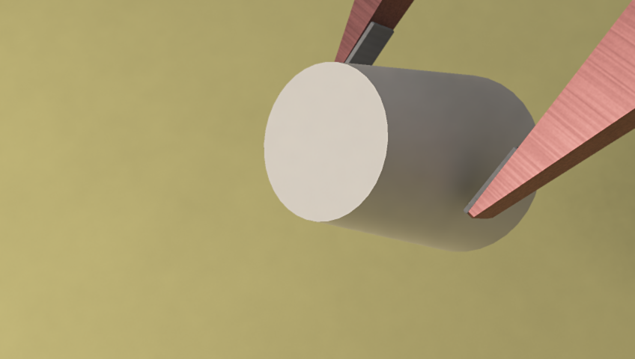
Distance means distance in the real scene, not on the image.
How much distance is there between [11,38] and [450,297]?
353mm

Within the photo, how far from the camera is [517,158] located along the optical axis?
8.13 inches

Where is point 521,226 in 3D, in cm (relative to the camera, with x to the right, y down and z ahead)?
(11.7, 2.7, 40.5)

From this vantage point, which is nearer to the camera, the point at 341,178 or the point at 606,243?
the point at 341,178

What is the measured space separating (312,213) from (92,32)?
35.0 centimetres

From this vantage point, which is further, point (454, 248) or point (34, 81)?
point (34, 81)

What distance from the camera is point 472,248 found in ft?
0.862

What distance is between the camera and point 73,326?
1.291 feet

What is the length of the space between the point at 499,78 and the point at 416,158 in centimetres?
27.5

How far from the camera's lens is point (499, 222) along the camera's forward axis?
24.8 centimetres

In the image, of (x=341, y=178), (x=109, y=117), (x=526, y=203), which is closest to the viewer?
(x=341, y=178)

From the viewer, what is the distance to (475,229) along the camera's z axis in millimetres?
244

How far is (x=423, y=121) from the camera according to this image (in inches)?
8.18

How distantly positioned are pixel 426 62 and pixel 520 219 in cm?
23.3

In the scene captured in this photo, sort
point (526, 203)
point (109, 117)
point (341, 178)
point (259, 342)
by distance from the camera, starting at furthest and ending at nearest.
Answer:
1. point (109, 117)
2. point (259, 342)
3. point (526, 203)
4. point (341, 178)

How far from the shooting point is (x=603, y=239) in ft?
1.306

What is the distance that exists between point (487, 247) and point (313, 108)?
219mm

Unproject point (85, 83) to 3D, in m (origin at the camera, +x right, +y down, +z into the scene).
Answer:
(-0.157, -0.065, 0.479)

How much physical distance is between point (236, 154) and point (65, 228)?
0.365ft

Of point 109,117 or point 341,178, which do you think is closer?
point 341,178

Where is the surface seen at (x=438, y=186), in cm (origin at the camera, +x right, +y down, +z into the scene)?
(3.7, 0.2, 21.5)

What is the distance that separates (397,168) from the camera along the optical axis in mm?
200

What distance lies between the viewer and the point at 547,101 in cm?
44.7
